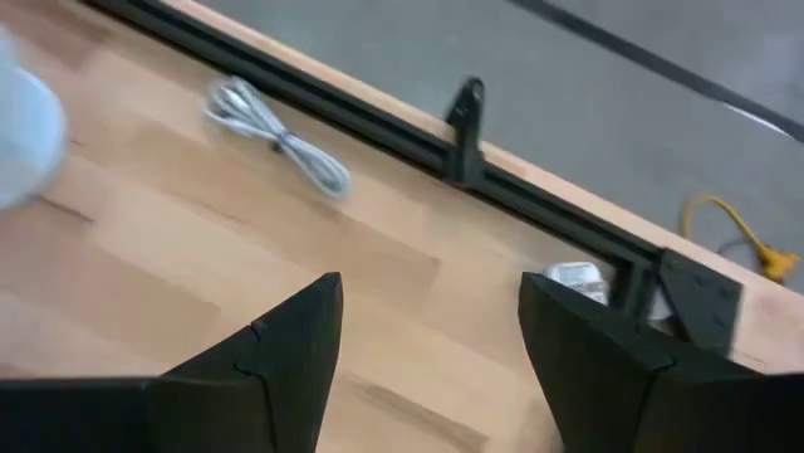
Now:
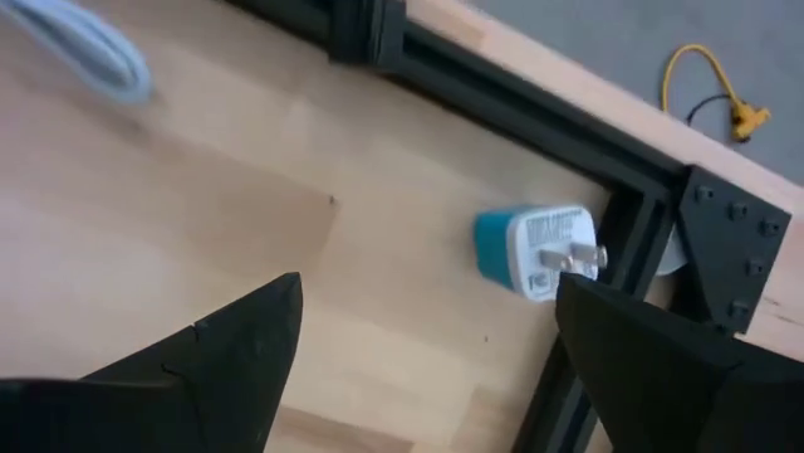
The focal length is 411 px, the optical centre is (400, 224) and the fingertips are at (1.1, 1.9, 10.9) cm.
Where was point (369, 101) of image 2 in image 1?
[462, 205]
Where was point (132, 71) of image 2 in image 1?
[343, 183]
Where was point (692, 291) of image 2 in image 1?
[681, 332]
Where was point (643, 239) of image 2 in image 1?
[638, 293]
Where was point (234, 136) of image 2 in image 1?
[384, 221]
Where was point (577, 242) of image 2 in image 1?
[587, 282]
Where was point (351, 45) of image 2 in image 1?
[452, 173]
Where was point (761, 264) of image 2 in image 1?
[725, 317]
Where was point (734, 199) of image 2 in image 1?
[697, 270]
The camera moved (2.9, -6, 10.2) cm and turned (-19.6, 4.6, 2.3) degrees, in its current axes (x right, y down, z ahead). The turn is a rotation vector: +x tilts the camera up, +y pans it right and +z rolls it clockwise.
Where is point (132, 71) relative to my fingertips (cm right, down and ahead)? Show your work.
In image 1: (343, 183)
Lens distortion: small
Corrected for the turn = (343, 183) rotated by (19.6, -4.6, -2.3) degrees = (296, 31)
Shift in x = 296 - 132 = 164 px
Pixels from centre = 296 - 400 = -104 px
Depth = (focal length * move right - pixels from centre * move ahead) / shift = (411 * 2.9 - (-104) * 10.2) / 164 = (1191.9 - (-1060.8)) / 164 = 2252.7 / 164 = 13.7 cm
Right of the camera ~ -9.1 cm
Down from the camera ~ -5.2 cm
From the fingertips = (right, down, depth) - fingertips = (-9.1, -5.2, 13.7) - (1.1, 1.9, 10.9) = (-10.2, -7.1, 2.8) cm
Between the fingers? no
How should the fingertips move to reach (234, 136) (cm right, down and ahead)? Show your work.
In image 1: (384, 221)
Lens distortion: small
Corrected for the turn = (384, 221) rotated by (19.6, -4.6, -2.3) degrees = (345, 75)
Shift in x = 345 - 234 = 111 px
Pixels from centre = 345 - 400 = -55 px
Depth = (focal length * move right - pixels from centre * move ahead) / shift = (411 * 2.9 - (-55) * 10.2) / 111 = (1191.9 - (-561)) / 111 = 1752.9 / 111 = 15.8 cm
Right of the camera = (x - centre x) * depth / focal length = (234 - 400) * 15.8 / 411 = -6.4 cm
Down from the camera = (y - centre y) * depth / focal length = (136 - 224) * 15.8 / 411 = -3.4 cm
From the fingertips = (right, down, depth) - fingertips = (-6.4, -3.4, 15.8) - (1.1, 1.9, 10.9) = (-7.5, -5.3, 4.9) cm
Between the fingers? no
